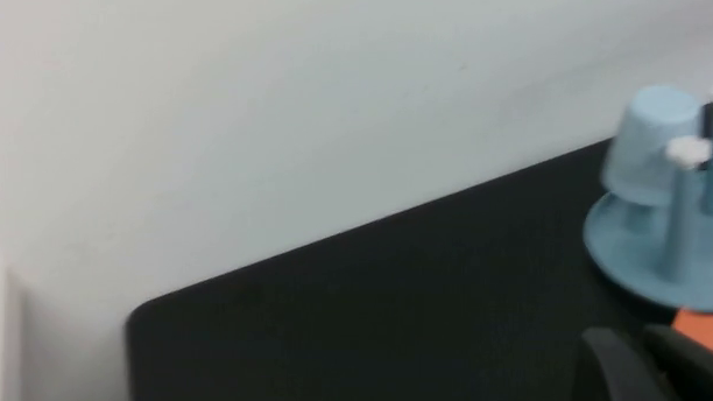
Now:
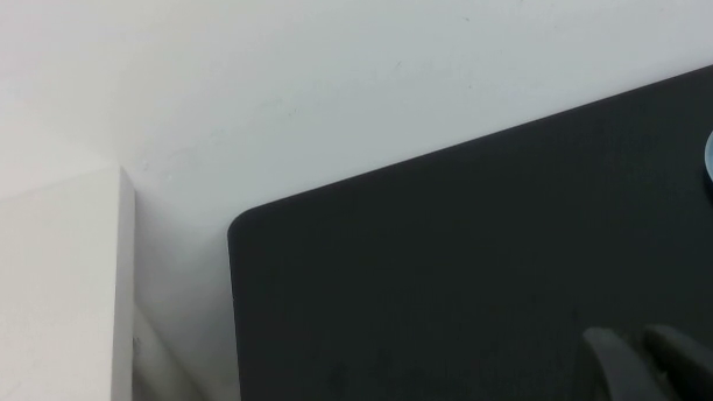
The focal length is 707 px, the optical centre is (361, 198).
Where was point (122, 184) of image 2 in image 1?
[8, 284]
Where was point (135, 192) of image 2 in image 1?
[23, 291]
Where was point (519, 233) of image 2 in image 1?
[421, 314]
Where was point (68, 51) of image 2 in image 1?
out of view
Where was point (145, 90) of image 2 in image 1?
[33, 184]
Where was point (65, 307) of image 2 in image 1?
out of view
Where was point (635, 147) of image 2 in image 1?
[527, 224]
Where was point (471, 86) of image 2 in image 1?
[370, 170]
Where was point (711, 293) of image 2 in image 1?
hidden
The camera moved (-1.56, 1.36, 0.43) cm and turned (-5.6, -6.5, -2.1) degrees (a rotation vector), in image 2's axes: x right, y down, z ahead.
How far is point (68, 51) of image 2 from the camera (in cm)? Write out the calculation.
Same point in image 1: out of view, so can't triangulate
Estimated depth ≈ 55.8 cm
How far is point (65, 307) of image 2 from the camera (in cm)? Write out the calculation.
Same point in image 1: out of view, so can't triangulate
Estimated depth ≈ 52.9 cm
